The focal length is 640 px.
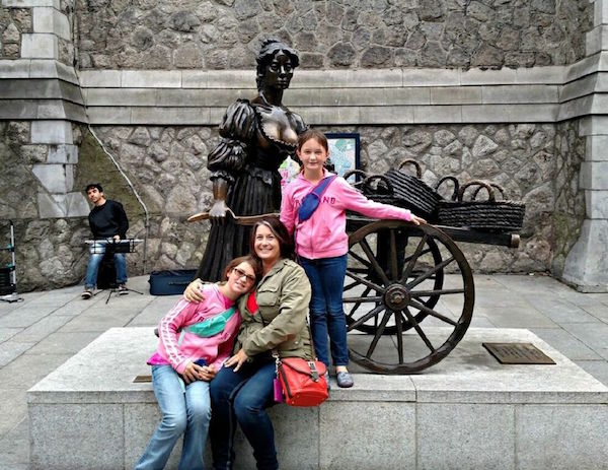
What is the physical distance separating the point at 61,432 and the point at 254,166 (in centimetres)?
181

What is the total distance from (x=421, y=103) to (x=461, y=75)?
742mm

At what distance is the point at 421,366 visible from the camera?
12.3ft

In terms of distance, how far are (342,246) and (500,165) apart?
6.92 metres

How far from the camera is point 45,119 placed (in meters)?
8.71

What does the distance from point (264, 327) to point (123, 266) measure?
6.07 metres

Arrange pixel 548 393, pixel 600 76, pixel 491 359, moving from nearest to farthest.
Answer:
pixel 548 393
pixel 491 359
pixel 600 76

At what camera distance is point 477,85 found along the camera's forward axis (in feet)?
31.4

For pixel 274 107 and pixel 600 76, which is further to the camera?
pixel 600 76

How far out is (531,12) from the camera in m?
9.60

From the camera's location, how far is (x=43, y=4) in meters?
8.70

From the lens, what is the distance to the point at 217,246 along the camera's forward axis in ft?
12.5

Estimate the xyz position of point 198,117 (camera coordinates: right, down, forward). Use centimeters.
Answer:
(-158, -176, 963)

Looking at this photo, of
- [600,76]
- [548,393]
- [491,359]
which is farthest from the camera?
[600,76]

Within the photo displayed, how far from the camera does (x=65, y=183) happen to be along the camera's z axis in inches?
347

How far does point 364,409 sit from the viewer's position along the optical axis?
343 cm

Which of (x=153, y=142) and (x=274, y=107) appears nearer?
(x=274, y=107)

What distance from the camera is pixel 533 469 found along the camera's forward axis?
344cm

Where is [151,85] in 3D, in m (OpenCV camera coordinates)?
(-2.28, -2.23, 9.65)

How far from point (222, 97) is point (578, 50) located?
5139 millimetres

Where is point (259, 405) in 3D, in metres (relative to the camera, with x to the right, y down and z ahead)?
(-0.21, 0.81, 3.07)

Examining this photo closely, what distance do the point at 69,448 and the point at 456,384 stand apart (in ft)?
6.92
